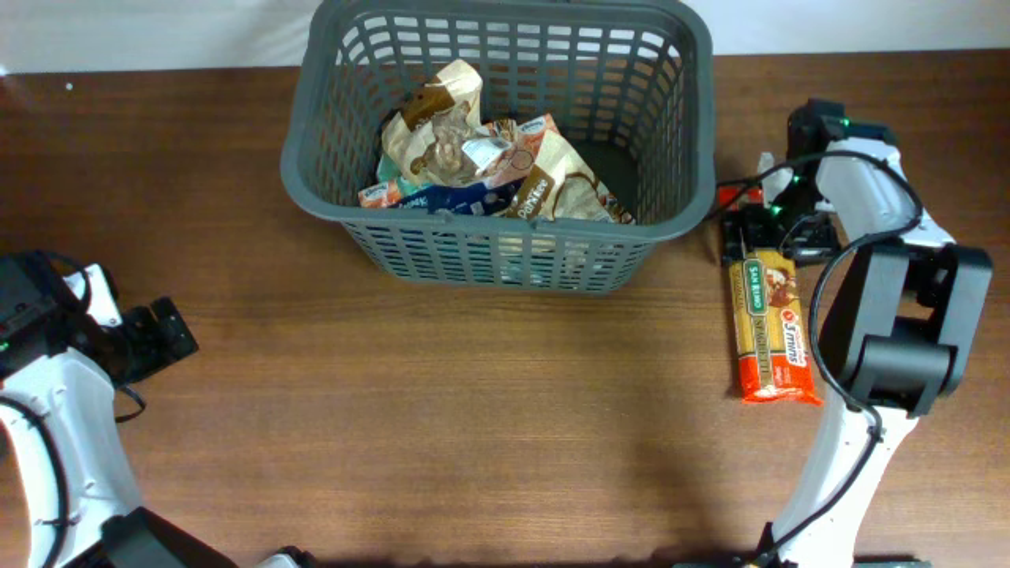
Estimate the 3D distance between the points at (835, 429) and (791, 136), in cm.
37.3
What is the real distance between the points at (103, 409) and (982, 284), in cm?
65.4
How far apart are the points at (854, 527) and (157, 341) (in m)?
0.684
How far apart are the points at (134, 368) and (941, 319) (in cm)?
72.7
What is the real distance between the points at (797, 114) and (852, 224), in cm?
24.1
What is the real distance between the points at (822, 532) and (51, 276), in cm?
71.7
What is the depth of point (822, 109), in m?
0.801
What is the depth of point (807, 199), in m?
0.786
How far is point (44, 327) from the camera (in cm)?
53.8
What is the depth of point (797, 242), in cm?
85.9
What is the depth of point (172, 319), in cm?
74.4
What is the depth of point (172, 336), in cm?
74.3
